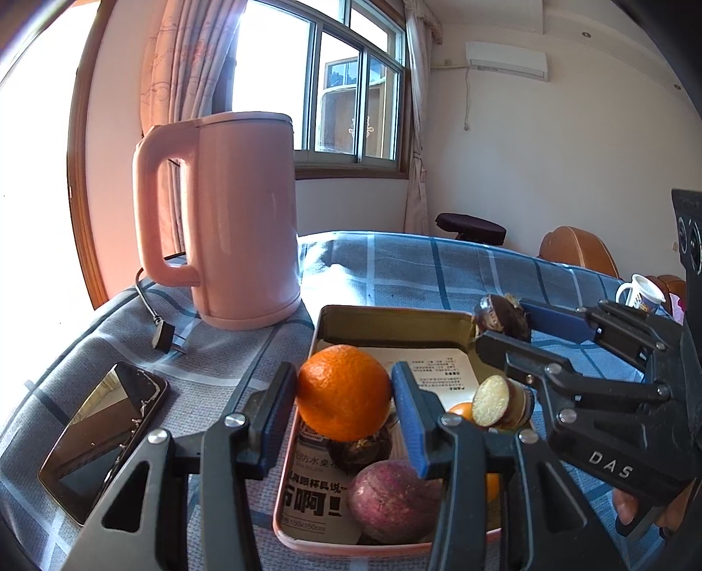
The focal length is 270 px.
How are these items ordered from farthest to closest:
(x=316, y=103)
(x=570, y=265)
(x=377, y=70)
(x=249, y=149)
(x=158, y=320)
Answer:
(x=377, y=70), (x=316, y=103), (x=570, y=265), (x=158, y=320), (x=249, y=149)

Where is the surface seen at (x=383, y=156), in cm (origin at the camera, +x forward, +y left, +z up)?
(200.4, -33.9, 120.8)

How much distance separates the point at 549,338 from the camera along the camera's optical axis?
0.279 metres

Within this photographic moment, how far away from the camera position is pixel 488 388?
0.473 feet

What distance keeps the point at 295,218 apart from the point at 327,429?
0.844 ft

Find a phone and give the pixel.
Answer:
(103,439)

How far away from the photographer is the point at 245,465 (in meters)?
0.063

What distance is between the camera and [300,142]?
49.09 inches

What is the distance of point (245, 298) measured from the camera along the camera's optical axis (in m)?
0.271

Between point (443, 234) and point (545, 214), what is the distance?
3.394ft

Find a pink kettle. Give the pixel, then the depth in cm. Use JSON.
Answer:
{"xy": [233, 220], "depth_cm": 23.7}

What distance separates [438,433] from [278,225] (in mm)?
253

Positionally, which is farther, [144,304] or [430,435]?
[144,304]

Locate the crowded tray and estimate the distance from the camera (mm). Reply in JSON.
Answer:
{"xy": [391, 319], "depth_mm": 251}

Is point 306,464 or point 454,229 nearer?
point 306,464

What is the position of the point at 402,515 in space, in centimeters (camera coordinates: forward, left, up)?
(8.8, -2.6, -9.4)

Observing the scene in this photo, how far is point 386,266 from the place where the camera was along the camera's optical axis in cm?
38.1

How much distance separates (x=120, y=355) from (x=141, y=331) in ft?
0.131

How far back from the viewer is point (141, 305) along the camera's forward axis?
0.833 feet

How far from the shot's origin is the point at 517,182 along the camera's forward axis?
6.111 feet

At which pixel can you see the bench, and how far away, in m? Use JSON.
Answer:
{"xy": [417, 268], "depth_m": 0.384}
